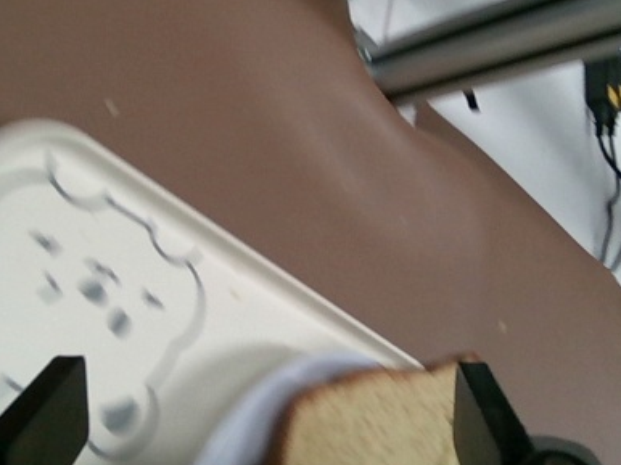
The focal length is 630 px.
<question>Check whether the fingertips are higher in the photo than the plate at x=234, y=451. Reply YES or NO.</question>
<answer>YES</answer>
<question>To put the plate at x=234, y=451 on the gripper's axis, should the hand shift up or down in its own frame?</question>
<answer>down</answer>
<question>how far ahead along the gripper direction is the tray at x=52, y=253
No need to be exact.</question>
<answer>around 0.10 metres</answer>
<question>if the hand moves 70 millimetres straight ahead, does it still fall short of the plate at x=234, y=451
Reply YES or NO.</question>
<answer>YES</answer>
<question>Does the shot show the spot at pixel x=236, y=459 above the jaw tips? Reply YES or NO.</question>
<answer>NO</answer>
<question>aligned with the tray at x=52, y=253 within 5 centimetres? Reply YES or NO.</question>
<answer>NO</answer>
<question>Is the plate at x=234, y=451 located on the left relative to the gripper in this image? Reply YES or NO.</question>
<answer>YES</answer>
